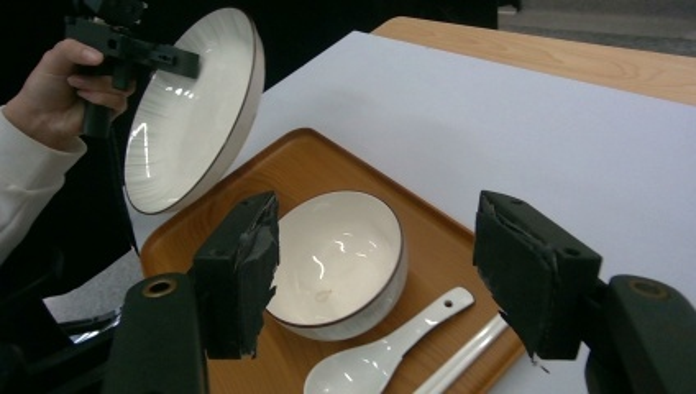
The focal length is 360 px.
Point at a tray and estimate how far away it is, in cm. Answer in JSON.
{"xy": [302, 168], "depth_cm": 43.9}
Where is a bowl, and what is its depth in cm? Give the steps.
Position in the image: (338, 281)
Endpoints: (330, 341), (350, 191)
Size in the image = sqrt((350 - 330)^2 + (341 - 191)^2) = 151 px
True size ≈ 11.3 cm
Depth = focal length * true size / size in the image = 360 * 11.3 / 151 = 26.9 cm
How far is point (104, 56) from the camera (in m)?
0.32
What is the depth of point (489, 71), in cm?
44.4
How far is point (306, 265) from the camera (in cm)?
29.0
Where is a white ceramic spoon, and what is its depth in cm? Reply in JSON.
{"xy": [357, 371], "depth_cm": 24.3}
